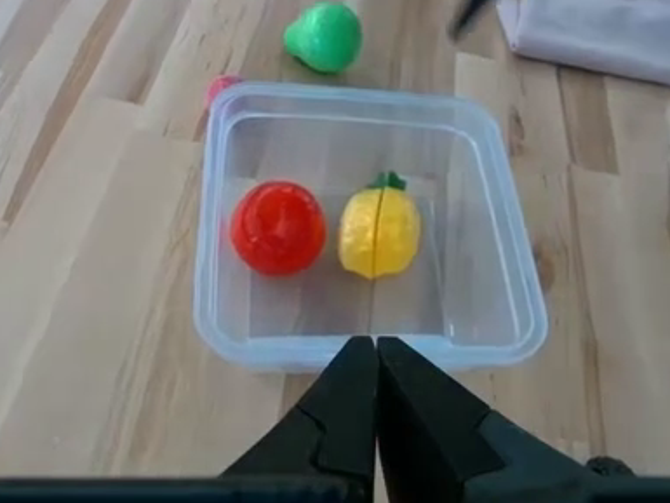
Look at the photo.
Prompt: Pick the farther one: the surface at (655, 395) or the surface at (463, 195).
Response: the surface at (463, 195)

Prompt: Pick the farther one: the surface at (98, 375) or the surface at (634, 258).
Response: the surface at (634, 258)

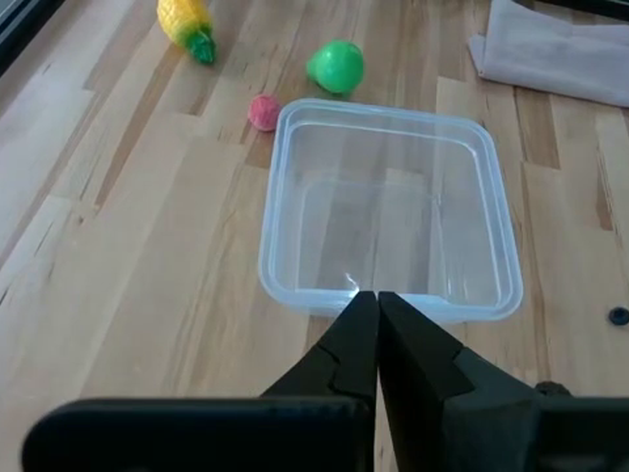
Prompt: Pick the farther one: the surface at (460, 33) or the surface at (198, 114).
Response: the surface at (460, 33)

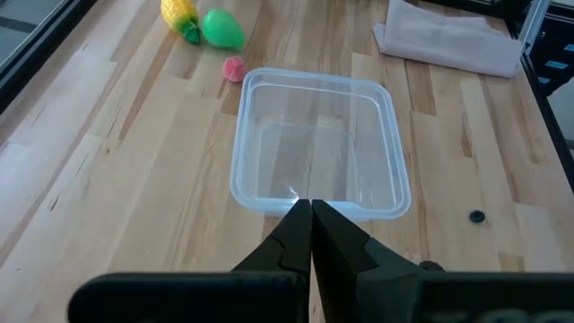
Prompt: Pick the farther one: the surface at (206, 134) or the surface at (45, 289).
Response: the surface at (206, 134)

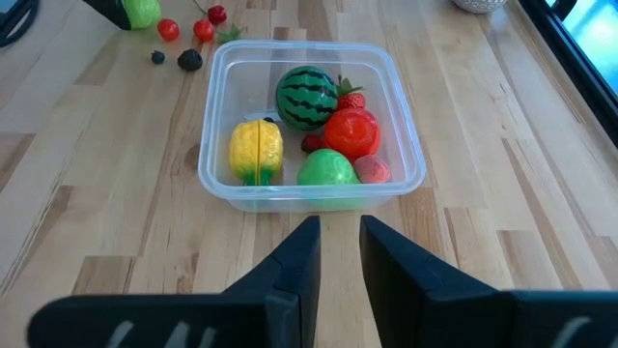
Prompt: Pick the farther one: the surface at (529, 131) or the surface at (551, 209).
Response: the surface at (529, 131)

